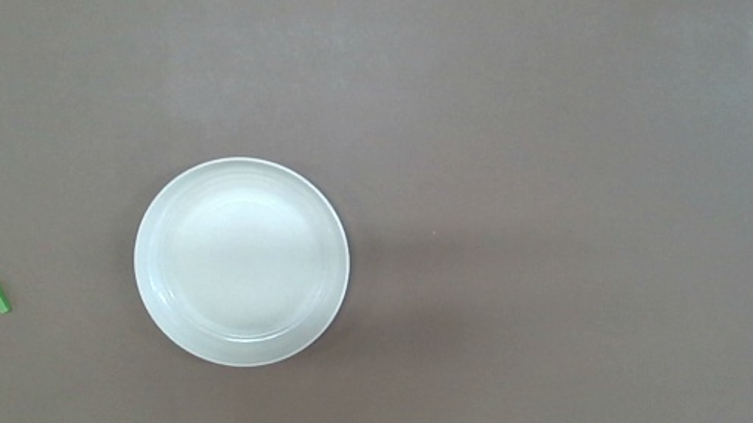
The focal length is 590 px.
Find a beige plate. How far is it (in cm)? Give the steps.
Pixel: (241, 265)
Endpoints: (134, 261), (349, 261)
Apparent span = 349 - 134 = 215 px
Physical span: about 19.8 cm
Depth = focal length * physical span / apparent span = 590 * 19.8 / 215 = 54.3 cm
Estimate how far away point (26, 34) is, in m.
0.527
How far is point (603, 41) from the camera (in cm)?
54.2
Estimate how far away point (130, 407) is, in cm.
58.9
